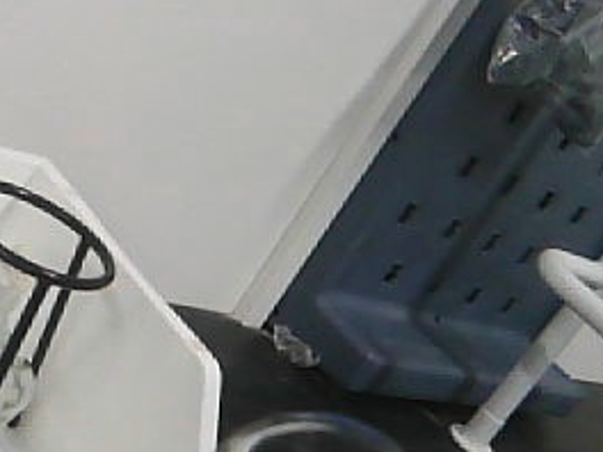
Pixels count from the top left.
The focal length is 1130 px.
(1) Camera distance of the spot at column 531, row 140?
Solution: roughly 94.2 centimeters
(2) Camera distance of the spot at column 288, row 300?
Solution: roughly 91.5 centimeters
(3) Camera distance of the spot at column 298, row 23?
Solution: roughly 77.5 centimeters
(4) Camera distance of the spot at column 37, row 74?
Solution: roughly 68.2 centimeters
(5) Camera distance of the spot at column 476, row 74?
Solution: roughly 86.2 centimeters
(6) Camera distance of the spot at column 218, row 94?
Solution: roughly 77.0 centimeters
